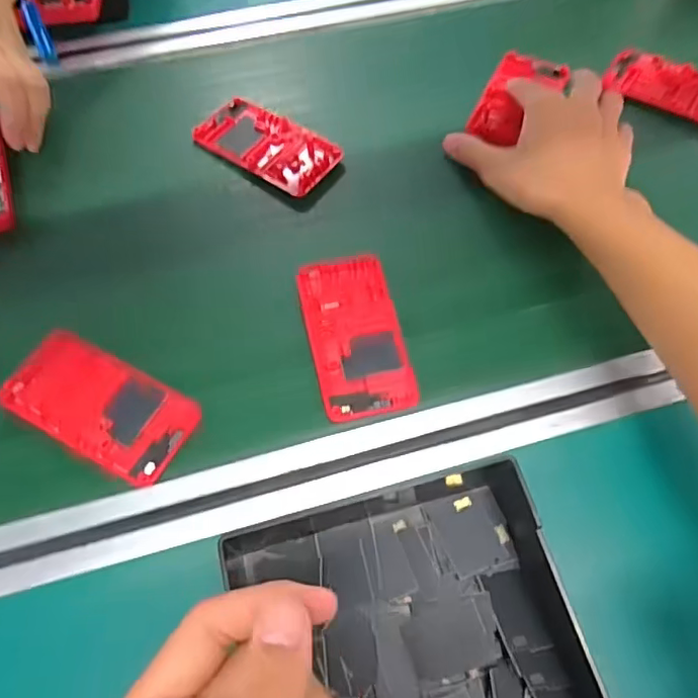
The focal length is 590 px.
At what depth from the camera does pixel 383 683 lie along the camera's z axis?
0.300m

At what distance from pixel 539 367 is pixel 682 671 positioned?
0.212 metres

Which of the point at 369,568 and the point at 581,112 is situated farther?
the point at 581,112

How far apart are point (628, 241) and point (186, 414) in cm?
29.5

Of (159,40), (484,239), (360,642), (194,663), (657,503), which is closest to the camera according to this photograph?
(194,663)

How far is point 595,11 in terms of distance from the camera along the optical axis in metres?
0.674

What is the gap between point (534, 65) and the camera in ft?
1.752

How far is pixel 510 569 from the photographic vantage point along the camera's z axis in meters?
0.326

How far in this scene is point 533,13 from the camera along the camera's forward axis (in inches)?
27.30

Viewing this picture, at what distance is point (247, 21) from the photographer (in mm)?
633

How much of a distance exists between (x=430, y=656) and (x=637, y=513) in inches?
6.29

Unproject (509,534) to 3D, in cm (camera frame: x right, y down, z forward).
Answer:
(9.2, 10.6, 33.6)

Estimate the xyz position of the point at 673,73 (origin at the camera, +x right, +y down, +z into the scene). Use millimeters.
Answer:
(292, -248, 528)

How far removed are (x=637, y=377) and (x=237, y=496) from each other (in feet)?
0.894

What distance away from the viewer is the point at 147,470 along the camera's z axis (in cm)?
35.9

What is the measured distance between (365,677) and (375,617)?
0.093ft

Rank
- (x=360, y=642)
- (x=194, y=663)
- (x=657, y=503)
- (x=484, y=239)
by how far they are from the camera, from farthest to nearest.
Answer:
1. (x=484, y=239)
2. (x=657, y=503)
3. (x=360, y=642)
4. (x=194, y=663)

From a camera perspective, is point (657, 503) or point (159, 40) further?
point (159, 40)

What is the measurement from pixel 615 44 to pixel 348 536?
26.12 inches

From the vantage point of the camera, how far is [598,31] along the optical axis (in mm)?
686

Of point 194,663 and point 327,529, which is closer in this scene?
point 194,663

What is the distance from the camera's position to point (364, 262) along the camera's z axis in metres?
0.429

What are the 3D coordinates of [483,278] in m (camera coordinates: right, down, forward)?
(0.106, -0.056, 0.464)
